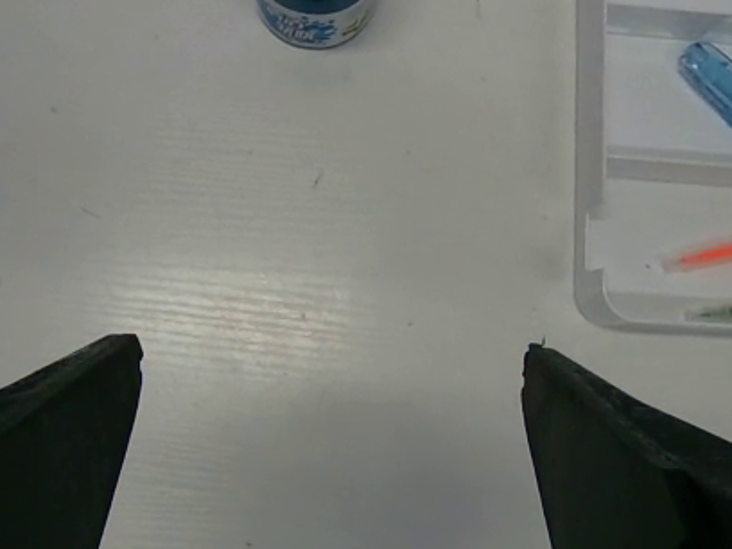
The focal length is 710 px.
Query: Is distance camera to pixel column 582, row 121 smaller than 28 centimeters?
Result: Nope
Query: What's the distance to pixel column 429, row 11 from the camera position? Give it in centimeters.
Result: 38.1
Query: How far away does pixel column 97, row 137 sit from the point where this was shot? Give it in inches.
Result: 14.1
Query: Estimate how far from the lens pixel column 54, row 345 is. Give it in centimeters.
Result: 34.3
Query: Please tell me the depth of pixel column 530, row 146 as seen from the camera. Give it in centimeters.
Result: 37.4
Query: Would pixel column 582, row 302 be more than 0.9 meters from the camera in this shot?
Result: Nope
